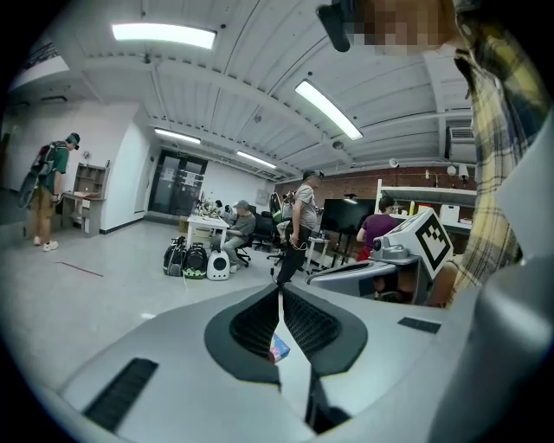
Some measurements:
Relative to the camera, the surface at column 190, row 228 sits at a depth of 158 cm.
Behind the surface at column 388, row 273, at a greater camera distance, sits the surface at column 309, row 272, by 256 cm.
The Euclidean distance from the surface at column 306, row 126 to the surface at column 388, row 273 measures 257 cm.
